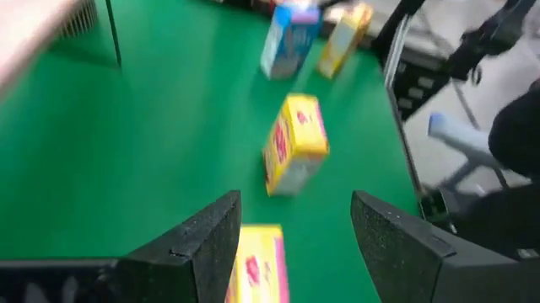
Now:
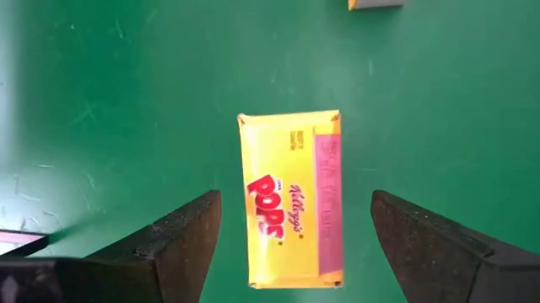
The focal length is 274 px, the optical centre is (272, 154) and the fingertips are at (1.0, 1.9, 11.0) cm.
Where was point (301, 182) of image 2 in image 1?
[269, 260]
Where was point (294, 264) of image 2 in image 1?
out of view
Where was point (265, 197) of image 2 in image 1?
[252, 267]
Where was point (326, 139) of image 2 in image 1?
[278, 240]
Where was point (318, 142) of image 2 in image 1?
[275, 241]
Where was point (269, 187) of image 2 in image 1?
[253, 261]
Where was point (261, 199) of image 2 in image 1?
[250, 267]
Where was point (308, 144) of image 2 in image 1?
[271, 242]
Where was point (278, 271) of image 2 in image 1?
out of view
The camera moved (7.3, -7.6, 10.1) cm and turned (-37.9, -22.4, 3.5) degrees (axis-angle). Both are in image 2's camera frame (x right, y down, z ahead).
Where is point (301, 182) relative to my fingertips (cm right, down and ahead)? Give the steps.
In image 1: (269, 260)
Lens distortion: small
Without the rotation = (269, 260) rotated by (37.9, 22.4, -3.5) degrees = (385, 66)
Disparity in y = 66 - 182 = -116 px
Pixels from centre = 66 - 154 = -88 px
Depth = (focal length · move down - pixels from centre · move ahead) / disparity = (274 · (-7.6) - (-88) · 10.1) / (-116) = (-2082.4 - (-888.8)) / (-116) = -1193.6 / (-116) = 10.3 cm
Right of the camera = (x - centre x) · depth / focal length = (301 - 272) · 10.3 / 274 = 1.1 cm
Down from the camera = (y - centre y) · depth / focal length = (182 - 154) · 10.3 / 274 = 1.1 cm
From the fingertips = (right, down, depth) - fingertips = (1.1, 1.1, 10.3) - (1.0, 1.9, 11.0) = (0.1, -0.8, -0.7) cm
Between the fingers? maybe
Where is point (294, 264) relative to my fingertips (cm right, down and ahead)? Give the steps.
In image 1: out of view, so can't triangulate
Estimated depth ≈ 10.6 cm
Right of the camera = (x - centre x) · depth / focal length = (294 - 272) · 10.6 / 274 = 0.9 cm
Down from the camera = (y - centre y) · depth / focal length = (264 - 154) · 10.6 / 274 = 4.3 cm
From the fingertips = (right, down, depth) - fingertips = (0.9, 4.3, 10.6) - (1.0, 1.9, 11.0) = (-0.1, 2.4, -0.4) cm
Between the fingers? no
